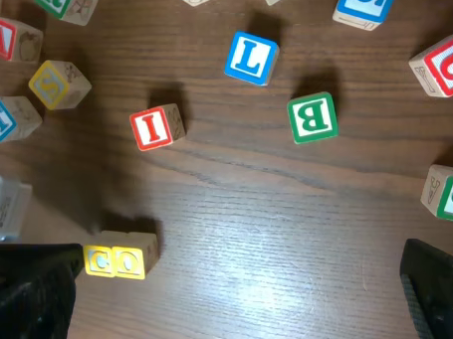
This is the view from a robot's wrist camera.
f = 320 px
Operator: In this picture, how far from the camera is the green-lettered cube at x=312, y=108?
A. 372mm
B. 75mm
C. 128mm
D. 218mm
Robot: D. 218mm
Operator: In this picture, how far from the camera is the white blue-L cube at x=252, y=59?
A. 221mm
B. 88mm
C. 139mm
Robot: A. 221mm
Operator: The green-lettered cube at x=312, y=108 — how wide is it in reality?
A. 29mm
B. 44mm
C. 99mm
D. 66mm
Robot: A. 29mm
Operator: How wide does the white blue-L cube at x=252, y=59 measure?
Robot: 31mm.
